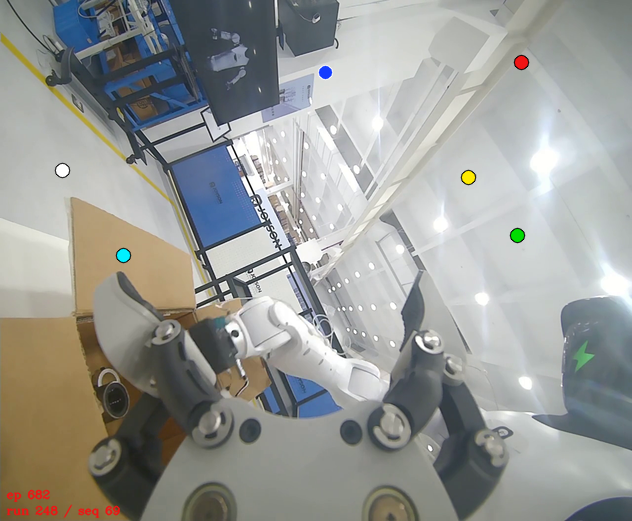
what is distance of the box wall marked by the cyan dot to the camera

0.9 feet.

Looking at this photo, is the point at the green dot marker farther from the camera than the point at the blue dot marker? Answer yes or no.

Yes.

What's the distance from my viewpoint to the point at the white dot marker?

4.2 feet.

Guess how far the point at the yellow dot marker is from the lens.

14.0 feet.

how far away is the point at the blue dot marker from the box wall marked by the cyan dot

13.0 feet.

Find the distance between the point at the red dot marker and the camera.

10.6 feet.

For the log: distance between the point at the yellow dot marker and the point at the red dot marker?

6.1 feet.

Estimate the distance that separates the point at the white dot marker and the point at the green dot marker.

18.9 feet.

